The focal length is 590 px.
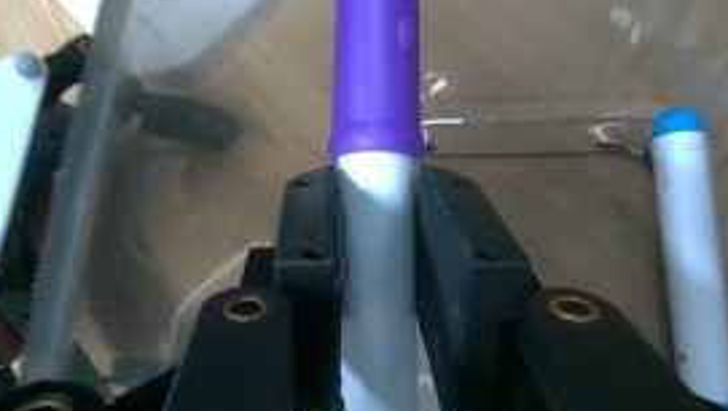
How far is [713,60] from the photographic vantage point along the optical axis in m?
0.212

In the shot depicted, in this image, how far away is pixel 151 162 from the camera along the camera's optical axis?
266 mm

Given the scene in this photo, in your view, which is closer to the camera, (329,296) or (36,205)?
(329,296)

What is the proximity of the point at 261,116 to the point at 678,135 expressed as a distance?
0.159 metres

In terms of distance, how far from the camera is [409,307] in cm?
9.7

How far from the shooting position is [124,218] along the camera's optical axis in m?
0.264

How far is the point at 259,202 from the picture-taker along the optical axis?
0.247 meters

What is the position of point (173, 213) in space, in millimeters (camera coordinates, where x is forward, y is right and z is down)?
(257, -86, 4)

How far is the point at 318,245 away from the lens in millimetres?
82

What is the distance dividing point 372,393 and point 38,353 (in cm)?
6.4

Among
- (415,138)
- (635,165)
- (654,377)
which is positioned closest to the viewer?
(654,377)

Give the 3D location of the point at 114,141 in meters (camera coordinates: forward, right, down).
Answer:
(0.118, -0.052, -0.014)

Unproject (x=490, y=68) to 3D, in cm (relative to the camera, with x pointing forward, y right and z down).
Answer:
(23.2, 4.9, -5.4)

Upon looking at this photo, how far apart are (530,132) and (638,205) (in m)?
0.044

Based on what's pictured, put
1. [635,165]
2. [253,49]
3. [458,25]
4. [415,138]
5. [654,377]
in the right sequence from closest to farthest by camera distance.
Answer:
[654,377] < [415,138] < [635,165] < [458,25] < [253,49]

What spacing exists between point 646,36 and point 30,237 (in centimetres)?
22.8

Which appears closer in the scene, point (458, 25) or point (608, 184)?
point (608, 184)

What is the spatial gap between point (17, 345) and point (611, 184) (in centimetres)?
20.9

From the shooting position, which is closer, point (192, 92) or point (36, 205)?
point (36, 205)

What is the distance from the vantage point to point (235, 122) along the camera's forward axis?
25.1 cm

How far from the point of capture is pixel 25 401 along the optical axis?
0.059 metres

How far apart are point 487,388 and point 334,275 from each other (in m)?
0.025

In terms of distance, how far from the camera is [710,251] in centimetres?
18.3
